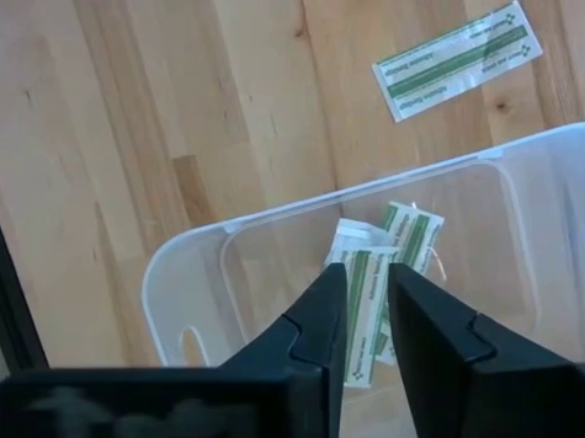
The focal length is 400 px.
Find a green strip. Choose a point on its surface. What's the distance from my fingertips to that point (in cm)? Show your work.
Where the fingertips would meet: pixel (376, 283), depth ≈ 10.9 cm
Green strip: pixel (478, 53), depth ≈ 22.4 cm
Forward = object depth - fingertip depth = 22.4 - 10.9 = 11.5 cm
Right of the fingertips ≈ 6.8 cm
Down from the fingertips ≈ -10.9 cm
Straight-line distance = √(forward² + right² + down²) = √(11.5² + 6.8² + (-10.9)²) = 17.2 cm
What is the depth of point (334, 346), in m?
0.07
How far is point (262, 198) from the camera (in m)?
0.22
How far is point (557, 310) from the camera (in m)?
0.24
